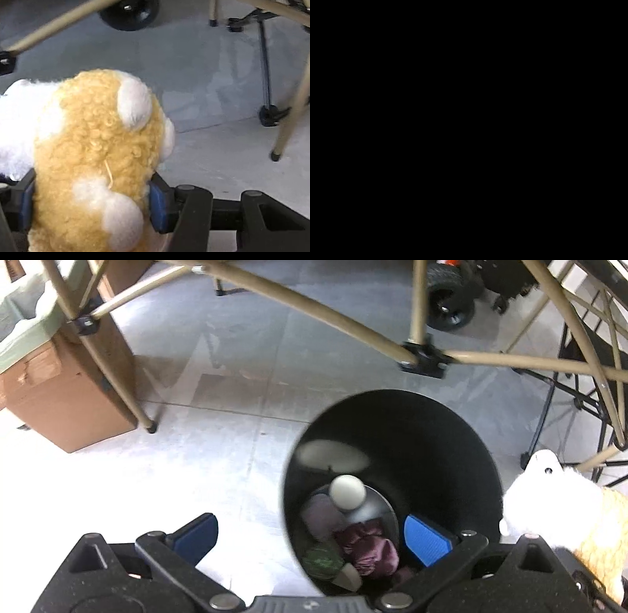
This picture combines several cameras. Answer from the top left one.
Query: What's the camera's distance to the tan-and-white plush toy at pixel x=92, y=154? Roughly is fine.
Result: The camera is 11 centimeters from the tan-and-white plush toy at pixel x=92, y=154.
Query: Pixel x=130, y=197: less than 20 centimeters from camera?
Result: yes
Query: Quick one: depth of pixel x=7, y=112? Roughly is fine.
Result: Maybe 14 centimeters.
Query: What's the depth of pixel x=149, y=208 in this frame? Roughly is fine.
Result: About 11 centimeters.
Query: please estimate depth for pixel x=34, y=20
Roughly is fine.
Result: 87 centimeters.
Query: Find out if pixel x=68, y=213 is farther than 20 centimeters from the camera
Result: no
